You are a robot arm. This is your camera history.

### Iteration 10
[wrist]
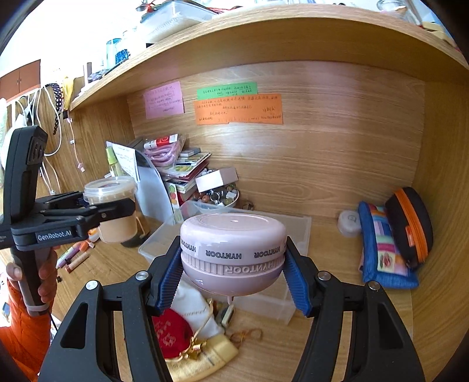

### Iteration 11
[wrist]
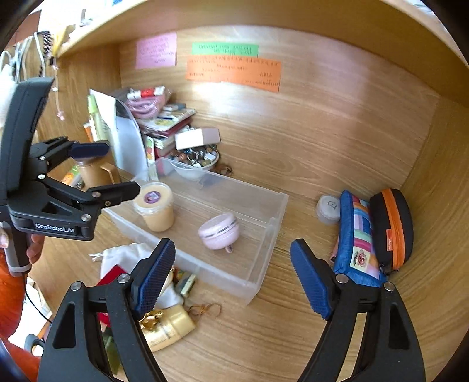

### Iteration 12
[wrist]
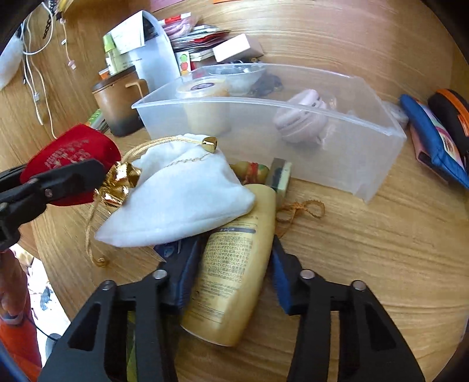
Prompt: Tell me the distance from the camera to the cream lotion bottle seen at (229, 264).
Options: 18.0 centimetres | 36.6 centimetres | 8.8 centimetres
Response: 8.8 centimetres

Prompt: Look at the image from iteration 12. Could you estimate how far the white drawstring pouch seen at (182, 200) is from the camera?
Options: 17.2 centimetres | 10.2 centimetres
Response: 10.2 centimetres

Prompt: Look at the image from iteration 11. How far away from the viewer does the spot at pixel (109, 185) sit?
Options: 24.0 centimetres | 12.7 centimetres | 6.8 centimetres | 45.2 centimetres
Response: 12.7 centimetres

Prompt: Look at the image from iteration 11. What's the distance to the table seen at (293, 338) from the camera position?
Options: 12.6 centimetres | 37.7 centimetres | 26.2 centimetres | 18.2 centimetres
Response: 18.2 centimetres

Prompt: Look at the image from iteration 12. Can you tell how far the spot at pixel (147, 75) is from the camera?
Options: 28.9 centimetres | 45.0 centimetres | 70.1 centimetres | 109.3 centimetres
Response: 28.9 centimetres

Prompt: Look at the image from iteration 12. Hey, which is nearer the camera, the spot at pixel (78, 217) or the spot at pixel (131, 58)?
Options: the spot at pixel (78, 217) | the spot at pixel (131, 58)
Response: the spot at pixel (78, 217)

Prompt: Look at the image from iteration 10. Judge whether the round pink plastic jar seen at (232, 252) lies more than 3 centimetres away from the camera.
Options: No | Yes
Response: Yes

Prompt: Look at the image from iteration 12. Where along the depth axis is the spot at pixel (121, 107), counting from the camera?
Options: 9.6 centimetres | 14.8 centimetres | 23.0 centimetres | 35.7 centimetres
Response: 23.0 centimetres

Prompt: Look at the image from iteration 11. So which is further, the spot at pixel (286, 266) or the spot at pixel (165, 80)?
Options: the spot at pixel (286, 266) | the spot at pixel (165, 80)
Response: the spot at pixel (165, 80)

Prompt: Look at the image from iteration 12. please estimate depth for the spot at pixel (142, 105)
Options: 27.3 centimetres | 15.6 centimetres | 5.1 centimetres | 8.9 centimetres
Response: 15.6 centimetres

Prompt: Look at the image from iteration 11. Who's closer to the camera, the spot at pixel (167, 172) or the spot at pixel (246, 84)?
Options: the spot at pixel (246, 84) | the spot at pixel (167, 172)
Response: the spot at pixel (246, 84)

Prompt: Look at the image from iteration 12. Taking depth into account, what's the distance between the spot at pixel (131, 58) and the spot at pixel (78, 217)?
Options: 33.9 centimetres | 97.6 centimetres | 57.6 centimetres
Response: 33.9 centimetres

